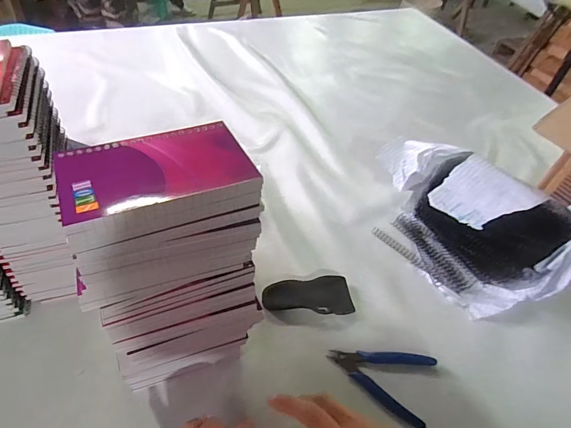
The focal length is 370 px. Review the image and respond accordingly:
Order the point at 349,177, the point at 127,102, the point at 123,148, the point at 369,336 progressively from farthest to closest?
the point at 127,102, the point at 349,177, the point at 369,336, the point at 123,148

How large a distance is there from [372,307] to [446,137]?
48.6 cm

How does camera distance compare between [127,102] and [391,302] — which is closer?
[391,302]

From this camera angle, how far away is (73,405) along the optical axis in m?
0.37

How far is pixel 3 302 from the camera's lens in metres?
0.42

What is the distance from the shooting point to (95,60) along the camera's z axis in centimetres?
92.1

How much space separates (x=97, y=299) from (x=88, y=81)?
0.76 meters

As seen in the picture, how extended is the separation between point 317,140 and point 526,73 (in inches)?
78.46

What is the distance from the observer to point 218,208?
0.26 meters

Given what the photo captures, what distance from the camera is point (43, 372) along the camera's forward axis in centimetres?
39.2

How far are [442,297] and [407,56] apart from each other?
30.81 inches

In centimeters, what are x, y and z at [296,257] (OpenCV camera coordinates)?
(1.5, 6.6, 55.7)

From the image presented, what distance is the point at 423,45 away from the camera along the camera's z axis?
1096 mm

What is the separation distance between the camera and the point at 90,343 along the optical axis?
1.336ft

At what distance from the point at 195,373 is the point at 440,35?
1.11m

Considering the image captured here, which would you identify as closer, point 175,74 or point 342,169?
point 342,169

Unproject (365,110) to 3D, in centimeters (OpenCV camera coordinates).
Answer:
(18.3, -23.8, 91.1)

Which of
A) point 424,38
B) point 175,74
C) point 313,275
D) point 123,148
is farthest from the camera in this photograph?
point 424,38

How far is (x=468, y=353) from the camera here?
18.46 inches

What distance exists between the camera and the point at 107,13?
1.86m

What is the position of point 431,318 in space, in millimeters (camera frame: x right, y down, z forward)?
(186, 136, 496)

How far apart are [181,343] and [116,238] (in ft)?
0.52

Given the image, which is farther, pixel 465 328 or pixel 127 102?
pixel 127 102
